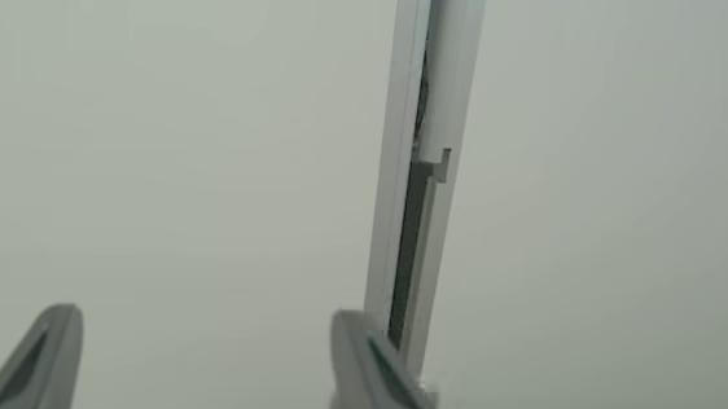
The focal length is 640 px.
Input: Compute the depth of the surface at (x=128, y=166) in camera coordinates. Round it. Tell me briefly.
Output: It's 57 cm away.
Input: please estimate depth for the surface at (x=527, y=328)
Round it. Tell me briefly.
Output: It's 74 cm away.
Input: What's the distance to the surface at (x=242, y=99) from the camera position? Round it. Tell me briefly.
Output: Close to 59 cm.
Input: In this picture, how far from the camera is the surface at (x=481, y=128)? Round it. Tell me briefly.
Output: The camera is 66 cm from the surface at (x=481, y=128).
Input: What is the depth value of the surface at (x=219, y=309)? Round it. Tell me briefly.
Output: About 63 cm from the camera.
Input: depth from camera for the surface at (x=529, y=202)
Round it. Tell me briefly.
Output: Maybe 70 cm.
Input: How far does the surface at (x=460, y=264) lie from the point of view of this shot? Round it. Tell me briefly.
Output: The depth is 70 cm.
